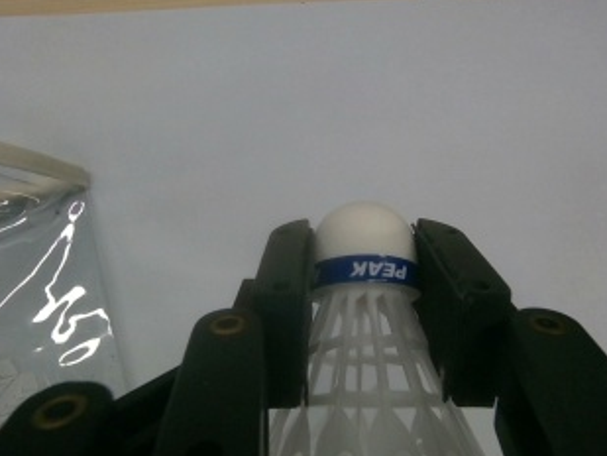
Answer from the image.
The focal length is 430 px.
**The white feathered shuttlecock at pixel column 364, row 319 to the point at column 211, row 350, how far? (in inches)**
Somewhere around 1.3 in.

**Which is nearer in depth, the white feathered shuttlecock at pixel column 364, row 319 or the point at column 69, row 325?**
The white feathered shuttlecock at pixel column 364, row 319 is closer.

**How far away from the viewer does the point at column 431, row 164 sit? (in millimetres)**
It's about 307 mm away.

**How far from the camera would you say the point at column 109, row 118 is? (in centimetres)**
The camera is 25.5 cm from the point at column 109, row 118.

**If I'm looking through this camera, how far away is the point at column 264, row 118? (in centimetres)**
The point at column 264, row 118 sits about 28.2 cm away.

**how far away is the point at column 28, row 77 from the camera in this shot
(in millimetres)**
Its depth is about 250 mm.

